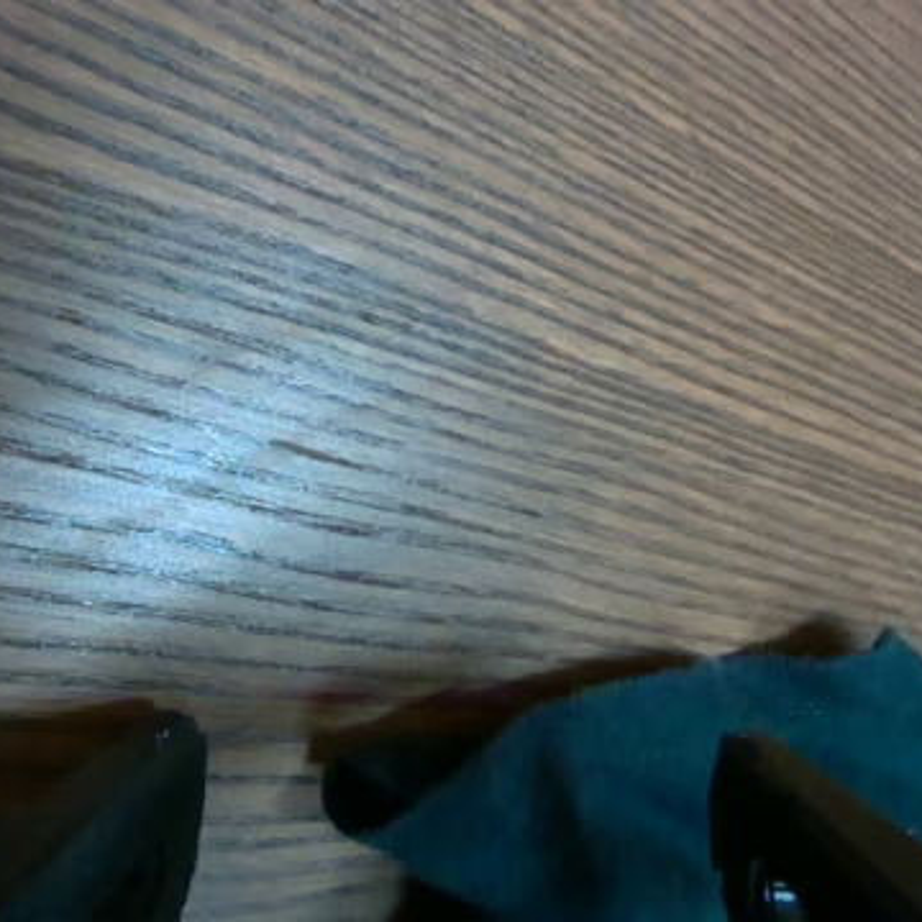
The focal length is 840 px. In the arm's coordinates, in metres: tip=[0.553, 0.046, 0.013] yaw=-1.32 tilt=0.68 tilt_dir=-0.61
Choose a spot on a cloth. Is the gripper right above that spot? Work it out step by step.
Cloth: at (549, 823)
Where the gripper would land: (380, 707)
Gap right in the picture ≈ 0.025 m
Gap up in the picture ≈ -0.020 m
Picture right, in the arm's axes = (cos(yaw), sin(yaw)) = (cos(-1.32), sin(-1.32)) = (0.248, -0.969)
Picture up, in the arm's axes = (-sin(yaw), cos(yaw)) = (0.969, 0.248)
Move = gap right * picture right + gap up * picture up = 0.025 * (0.248, -0.969) + (-0.020) * (0.969, 0.248) = (-0.013, -0.029) m
New position = tip + move = (0.553, 0.046) + (-0.013, -0.029) = (0.540, 0.017) m
Distance to move = sqrt((-0.013)^2 + (-0.029)^2) = 0.032 m
Lined up (within 0.02 m)? 0.032 >= 0.02, so no
